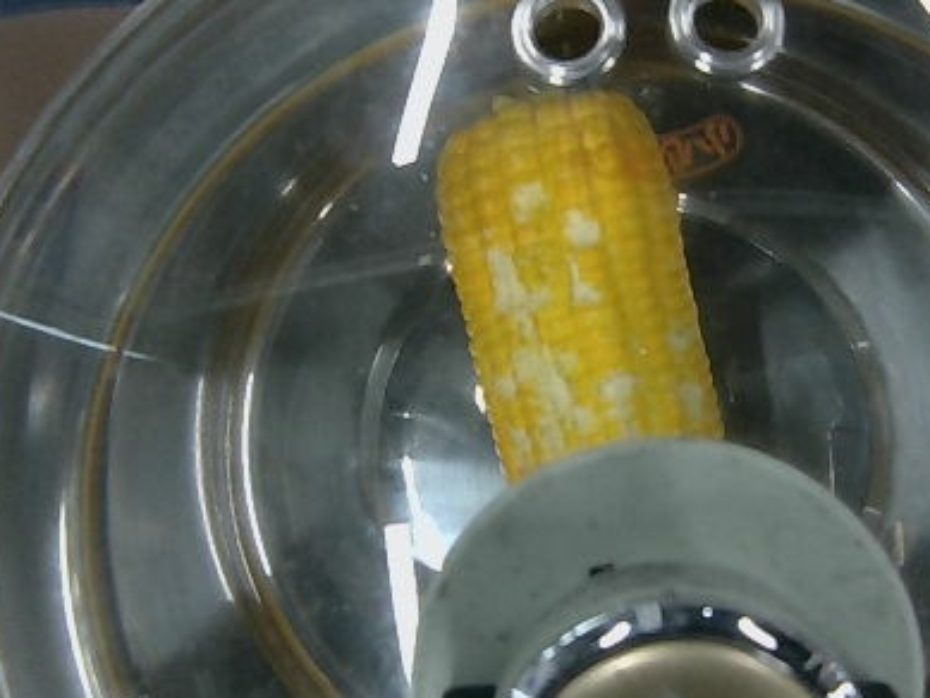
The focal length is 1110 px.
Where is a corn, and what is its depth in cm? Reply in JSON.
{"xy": [555, 194], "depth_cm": 21.7}
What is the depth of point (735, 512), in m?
0.152
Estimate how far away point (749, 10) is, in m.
0.204
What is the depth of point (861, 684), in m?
0.151
